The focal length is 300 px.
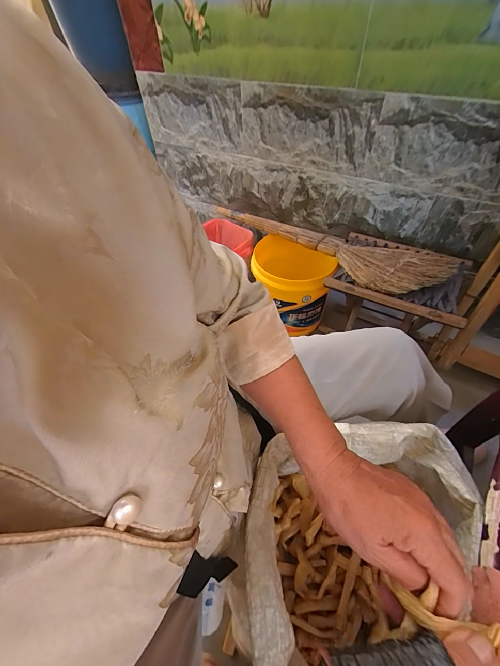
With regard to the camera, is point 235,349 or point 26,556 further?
point 235,349

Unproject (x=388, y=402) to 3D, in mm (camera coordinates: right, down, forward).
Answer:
(226, 114, 484)

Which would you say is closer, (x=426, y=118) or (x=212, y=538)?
(x=212, y=538)

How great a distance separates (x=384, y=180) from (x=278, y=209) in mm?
355

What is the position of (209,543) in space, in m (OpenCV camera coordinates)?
(-0.034, 0.175, 0.245)

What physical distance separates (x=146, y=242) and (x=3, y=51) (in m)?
0.085

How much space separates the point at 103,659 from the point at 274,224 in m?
0.953

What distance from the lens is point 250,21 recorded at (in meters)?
0.745

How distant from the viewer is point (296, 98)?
31.51 inches

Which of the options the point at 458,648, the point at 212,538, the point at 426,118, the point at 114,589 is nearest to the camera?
the point at 114,589

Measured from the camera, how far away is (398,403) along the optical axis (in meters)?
0.489

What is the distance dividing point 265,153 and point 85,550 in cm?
108.3

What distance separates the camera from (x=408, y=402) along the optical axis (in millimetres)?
499

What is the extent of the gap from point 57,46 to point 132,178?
54 millimetres

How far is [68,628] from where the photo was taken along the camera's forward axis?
0.111 meters

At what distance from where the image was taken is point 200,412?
0.154m

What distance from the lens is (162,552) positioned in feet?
0.436

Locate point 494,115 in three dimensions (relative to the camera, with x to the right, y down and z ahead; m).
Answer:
(0.535, -0.475, 0.647)

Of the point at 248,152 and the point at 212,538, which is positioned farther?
the point at 248,152

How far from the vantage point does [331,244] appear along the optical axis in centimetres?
82.4

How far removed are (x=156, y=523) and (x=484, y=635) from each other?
227 millimetres

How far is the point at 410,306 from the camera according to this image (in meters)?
0.664

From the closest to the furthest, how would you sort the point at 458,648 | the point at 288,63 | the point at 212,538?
the point at 458,648 < the point at 212,538 < the point at 288,63
